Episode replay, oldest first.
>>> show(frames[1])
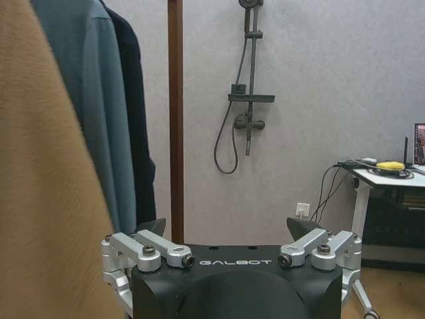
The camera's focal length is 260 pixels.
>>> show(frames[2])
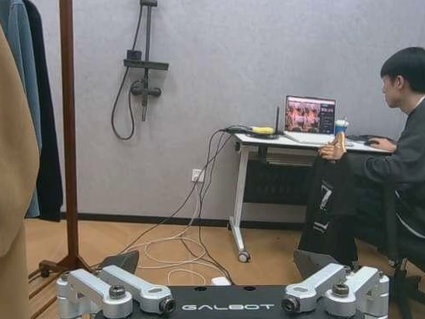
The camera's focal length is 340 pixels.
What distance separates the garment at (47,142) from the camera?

3.2 ft.

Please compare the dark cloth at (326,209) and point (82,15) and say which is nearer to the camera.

The dark cloth at (326,209).

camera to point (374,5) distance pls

7.6 ft.

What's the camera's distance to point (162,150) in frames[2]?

7.7 ft.

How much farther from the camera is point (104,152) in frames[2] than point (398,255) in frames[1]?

1.7 ft.

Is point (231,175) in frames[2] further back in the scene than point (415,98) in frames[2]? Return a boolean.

True

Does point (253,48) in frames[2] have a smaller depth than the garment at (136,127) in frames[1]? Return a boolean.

False

